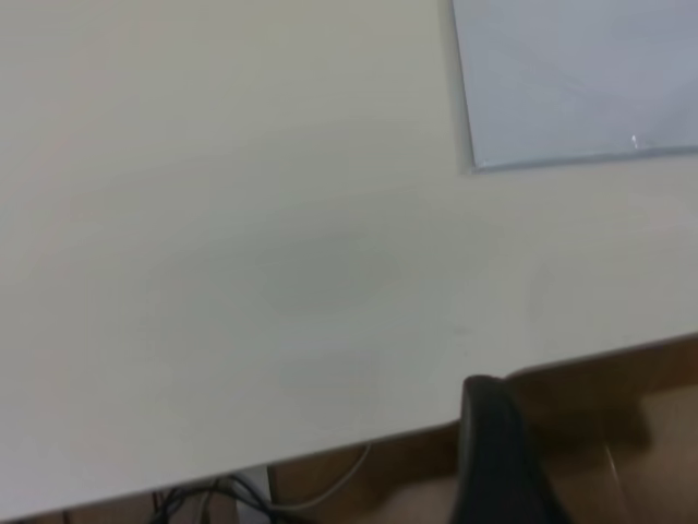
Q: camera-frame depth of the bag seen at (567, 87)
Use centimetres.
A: about 53.0 cm
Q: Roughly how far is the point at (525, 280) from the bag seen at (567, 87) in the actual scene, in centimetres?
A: about 16.4 cm
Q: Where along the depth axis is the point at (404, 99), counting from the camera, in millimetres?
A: about 537 mm
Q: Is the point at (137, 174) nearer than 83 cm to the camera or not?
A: yes
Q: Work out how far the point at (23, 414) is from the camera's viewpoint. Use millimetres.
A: about 469 mm
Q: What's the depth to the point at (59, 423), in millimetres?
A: about 465 mm
